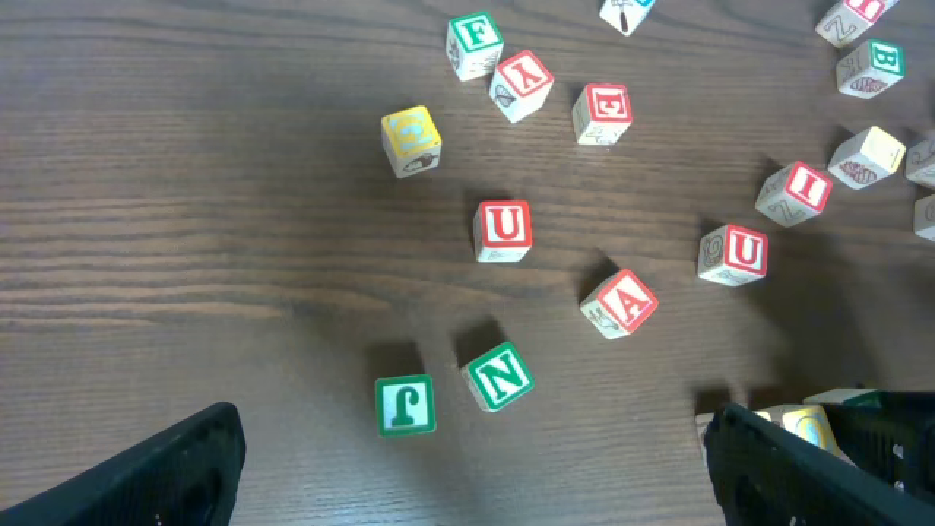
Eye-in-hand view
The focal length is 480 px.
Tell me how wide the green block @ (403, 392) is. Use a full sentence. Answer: To grasp the green block @ (403, 392), the gripper must open about 1.2 inches.
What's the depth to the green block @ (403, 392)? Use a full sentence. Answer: The depth of the green block @ (403, 392) is 10.0 inches.
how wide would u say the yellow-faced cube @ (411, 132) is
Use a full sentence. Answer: From the image, the width of the yellow-faced cube @ (411, 132) is estimated at 1.4 inches.
